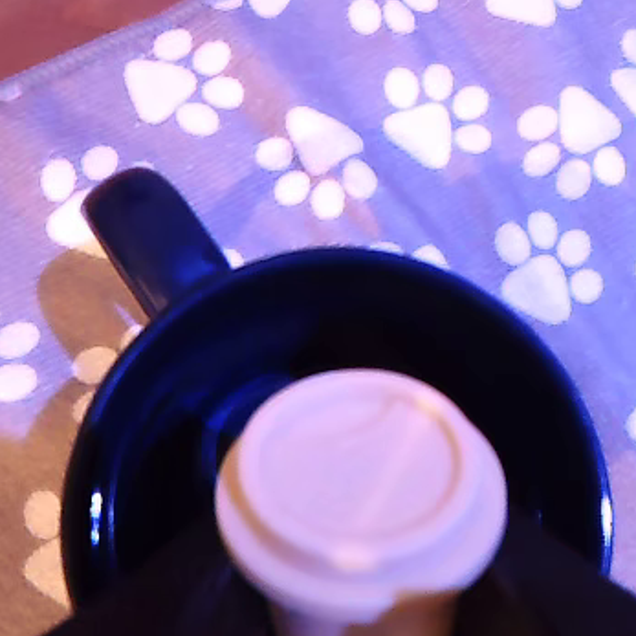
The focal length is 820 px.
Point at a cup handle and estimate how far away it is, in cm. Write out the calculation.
Location: (162, 250)
Edges: (113, 261), (191, 209)
Apparent size = √((191 - 113)² + (261 - 209)²) = 94 px
True size ≈ 1.6 cm
Distance from the camera = focal length · true size / apparent size = 820 · 1.6 / 94 = 14.0 cm
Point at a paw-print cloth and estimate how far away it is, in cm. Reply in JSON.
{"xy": [602, 92], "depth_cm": 25.0}
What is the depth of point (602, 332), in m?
0.232
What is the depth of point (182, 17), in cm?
24.4
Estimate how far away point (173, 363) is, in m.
0.134
